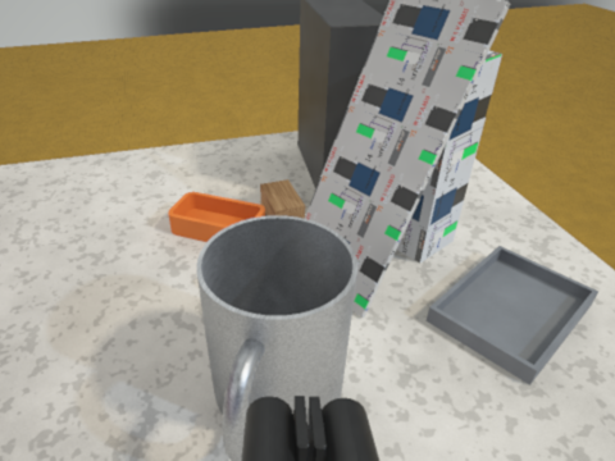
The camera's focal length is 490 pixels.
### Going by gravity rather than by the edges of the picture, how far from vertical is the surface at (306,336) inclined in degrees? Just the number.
0

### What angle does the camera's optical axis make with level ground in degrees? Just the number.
36

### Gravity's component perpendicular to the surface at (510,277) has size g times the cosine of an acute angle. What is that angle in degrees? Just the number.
0

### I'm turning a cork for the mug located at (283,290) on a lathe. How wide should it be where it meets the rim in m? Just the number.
0.072

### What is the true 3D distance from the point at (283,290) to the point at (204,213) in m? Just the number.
0.158

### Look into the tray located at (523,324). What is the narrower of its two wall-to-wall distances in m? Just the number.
0.064

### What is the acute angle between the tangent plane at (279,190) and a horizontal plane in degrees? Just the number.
0

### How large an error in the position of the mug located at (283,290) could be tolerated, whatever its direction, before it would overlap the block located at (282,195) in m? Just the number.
0.111

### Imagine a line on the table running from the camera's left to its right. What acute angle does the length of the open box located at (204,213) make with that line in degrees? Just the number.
17

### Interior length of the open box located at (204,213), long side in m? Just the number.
0.067

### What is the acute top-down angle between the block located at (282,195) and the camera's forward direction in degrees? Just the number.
22

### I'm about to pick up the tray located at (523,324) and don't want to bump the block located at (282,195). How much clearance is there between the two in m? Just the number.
0.131

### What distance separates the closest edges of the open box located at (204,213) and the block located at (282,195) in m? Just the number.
0.006

